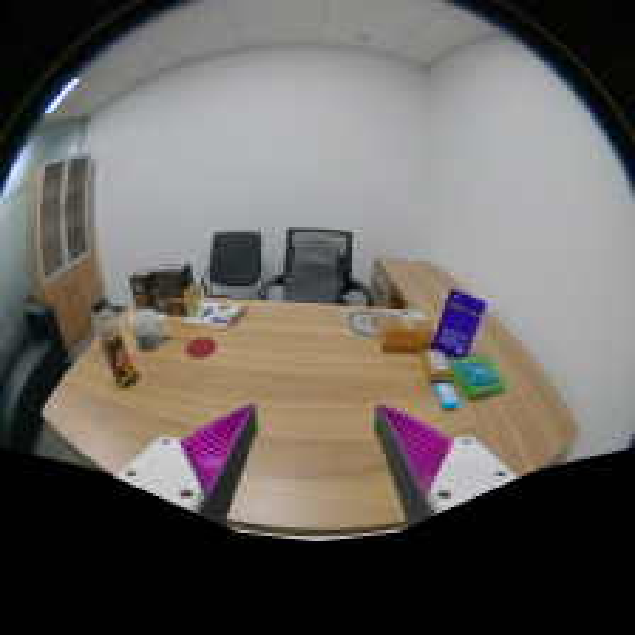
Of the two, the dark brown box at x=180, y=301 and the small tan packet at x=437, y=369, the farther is the dark brown box.
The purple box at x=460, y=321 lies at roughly 648 mm from the camera.
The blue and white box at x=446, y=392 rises 20 mm from the table.
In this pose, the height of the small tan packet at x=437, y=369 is 30 mm.
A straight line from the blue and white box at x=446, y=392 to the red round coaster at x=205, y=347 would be 640 mm long.
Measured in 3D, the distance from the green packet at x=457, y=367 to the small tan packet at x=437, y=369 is 65 mm.
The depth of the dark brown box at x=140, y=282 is 703 mm.
